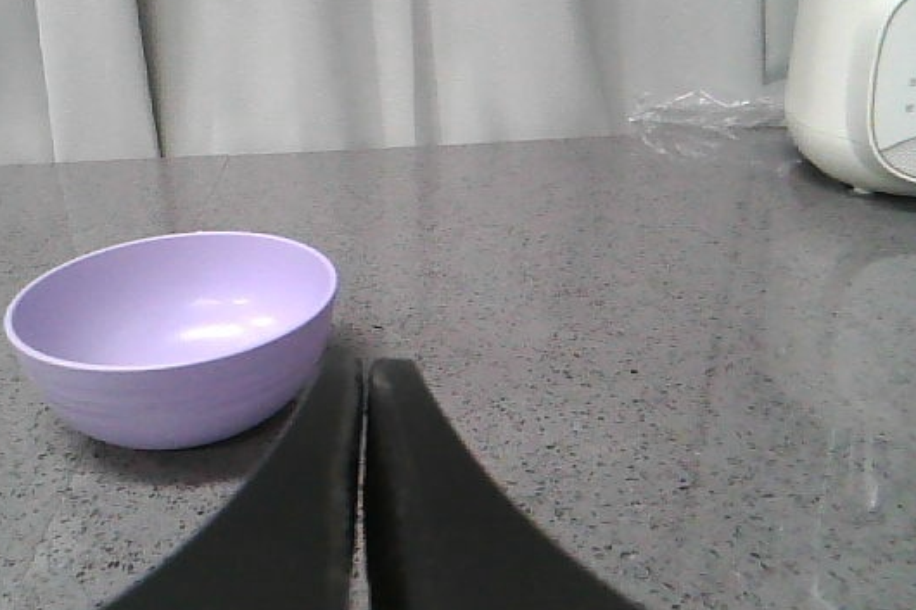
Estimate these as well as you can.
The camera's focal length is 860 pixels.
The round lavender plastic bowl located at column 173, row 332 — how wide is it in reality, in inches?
4.5
